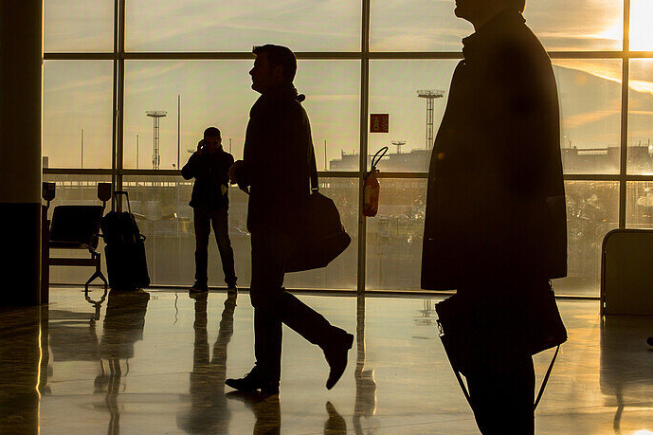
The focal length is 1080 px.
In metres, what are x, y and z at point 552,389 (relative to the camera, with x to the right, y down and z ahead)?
(1.08, 0.82, 5.20)

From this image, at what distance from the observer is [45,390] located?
16.0 feet

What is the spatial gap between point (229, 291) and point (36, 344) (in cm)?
474

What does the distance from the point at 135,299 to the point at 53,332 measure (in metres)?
2.90

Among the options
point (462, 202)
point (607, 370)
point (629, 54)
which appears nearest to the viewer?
point (462, 202)

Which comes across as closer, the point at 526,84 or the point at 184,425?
the point at 526,84

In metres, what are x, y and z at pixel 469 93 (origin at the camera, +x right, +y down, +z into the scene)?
(0.40, -0.35, 3.02)

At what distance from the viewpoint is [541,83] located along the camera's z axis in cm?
300

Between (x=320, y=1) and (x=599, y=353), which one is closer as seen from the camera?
(x=599, y=353)

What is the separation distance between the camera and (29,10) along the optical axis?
9.18m

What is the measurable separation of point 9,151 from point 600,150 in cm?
640

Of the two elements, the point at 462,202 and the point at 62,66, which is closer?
the point at 462,202

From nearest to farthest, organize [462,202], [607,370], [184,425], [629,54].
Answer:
[462,202], [184,425], [607,370], [629,54]

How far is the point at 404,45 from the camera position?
40.5 ft

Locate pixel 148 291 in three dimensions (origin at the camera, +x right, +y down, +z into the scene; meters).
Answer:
(-1.92, 0.80, 11.63)

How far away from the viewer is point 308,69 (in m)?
12.6

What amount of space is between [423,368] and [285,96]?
178 cm

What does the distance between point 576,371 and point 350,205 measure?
6.74 m

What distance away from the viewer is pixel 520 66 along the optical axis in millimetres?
2983

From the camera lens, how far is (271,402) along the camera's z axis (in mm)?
4705

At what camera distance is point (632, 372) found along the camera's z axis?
19.3ft

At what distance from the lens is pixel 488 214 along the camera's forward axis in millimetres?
2951

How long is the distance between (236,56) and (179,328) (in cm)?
560
